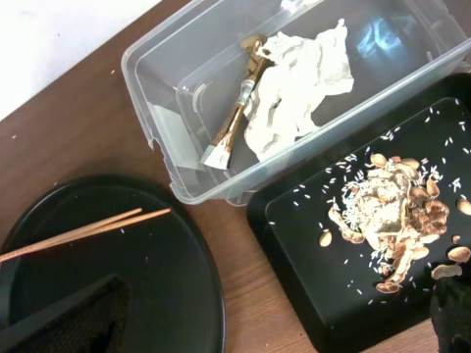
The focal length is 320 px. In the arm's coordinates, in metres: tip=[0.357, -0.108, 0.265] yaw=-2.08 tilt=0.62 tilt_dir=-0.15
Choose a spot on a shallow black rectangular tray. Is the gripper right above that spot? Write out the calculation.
Shallow black rectangular tray: at (350, 315)
Spot straight below the gripper: (338, 243)
Gap right in the image ≈ 0.011 m
Gap up in the image ≈ -0.077 m
Image right, in the arm's axes = (cos(yaw), sin(yaw)) = (cos(-2.08), sin(-2.08)) = (-0.487, -0.873)
Image up, in the arm's axes = (-sin(yaw), cos(yaw)) = (0.873, -0.487)
Move = gap right × image right + gap up × image up = 0.011 × (-0.487, -0.873) + (-0.077) × (0.873, -0.487) = (-0.073, 0.028) m
Target = tip + move = (0.357, -0.108) + (-0.073, 0.028) = (0.284, -0.080) m
Length of the move = √((-0.073)² + 0.028²) = 0.078 m
Lined up (within 0.02 m)? 0.078 ≥ 0.02, so no
